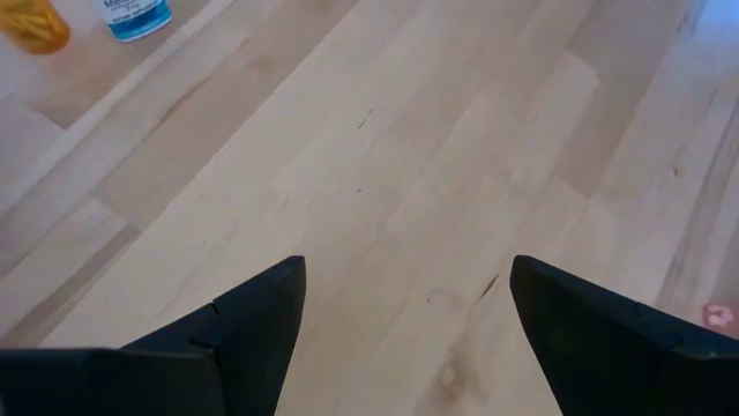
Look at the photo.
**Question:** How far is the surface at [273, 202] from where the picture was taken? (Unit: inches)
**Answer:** 11.4 inches.

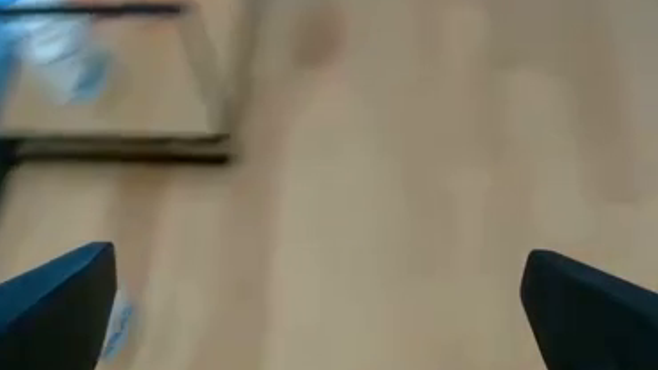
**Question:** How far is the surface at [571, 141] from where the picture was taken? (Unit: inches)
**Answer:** 19.2 inches.

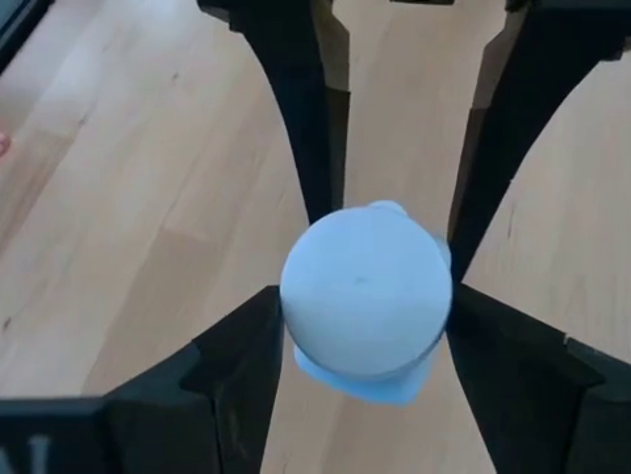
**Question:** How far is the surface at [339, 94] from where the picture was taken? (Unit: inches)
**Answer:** 4.8 inches.

